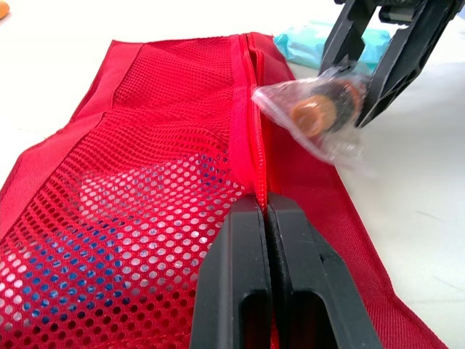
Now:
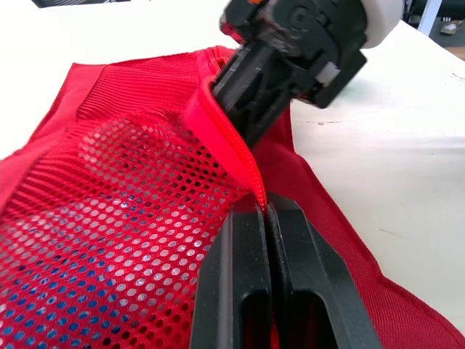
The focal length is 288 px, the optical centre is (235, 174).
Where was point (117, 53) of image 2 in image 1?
[166, 32]
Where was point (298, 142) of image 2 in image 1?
hidden
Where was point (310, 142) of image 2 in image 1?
hidden
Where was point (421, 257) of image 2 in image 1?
out of view
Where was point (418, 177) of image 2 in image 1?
out of view
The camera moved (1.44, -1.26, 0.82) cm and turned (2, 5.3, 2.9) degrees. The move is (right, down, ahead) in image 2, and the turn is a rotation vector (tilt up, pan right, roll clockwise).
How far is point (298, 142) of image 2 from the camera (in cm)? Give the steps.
In image 1: hidden, so can't triangulate
Depth ≈ 20.3 cm
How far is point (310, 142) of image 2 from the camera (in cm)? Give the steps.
In image 1: hidden, so can't triangulate
Depth ≈ 20.4 cm
